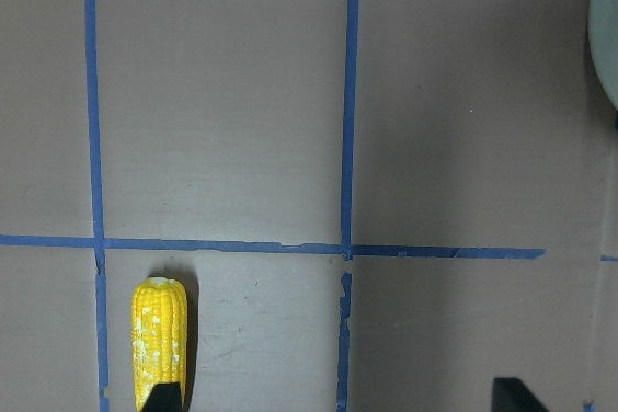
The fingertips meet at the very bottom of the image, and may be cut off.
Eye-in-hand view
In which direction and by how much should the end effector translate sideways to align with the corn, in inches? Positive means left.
+5.2
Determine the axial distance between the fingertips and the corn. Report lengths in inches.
11.2
